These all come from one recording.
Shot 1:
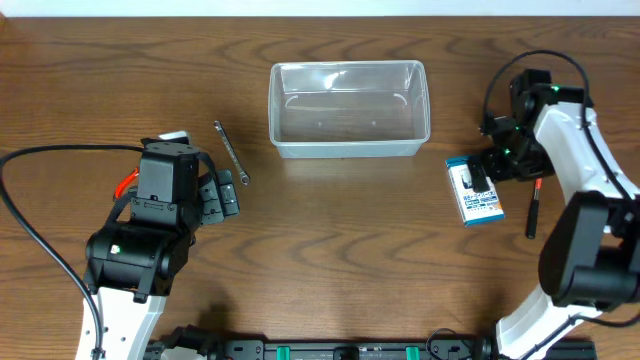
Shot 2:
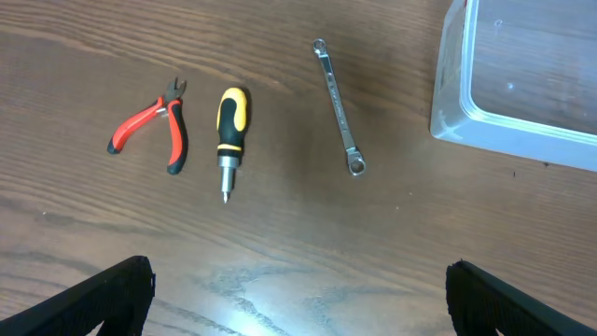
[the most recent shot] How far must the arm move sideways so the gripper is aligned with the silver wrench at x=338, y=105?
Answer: right 4.2 cm
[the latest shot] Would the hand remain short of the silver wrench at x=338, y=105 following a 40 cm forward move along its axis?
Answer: nope
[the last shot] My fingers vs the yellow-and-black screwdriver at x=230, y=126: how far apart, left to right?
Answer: left 7.1 cm
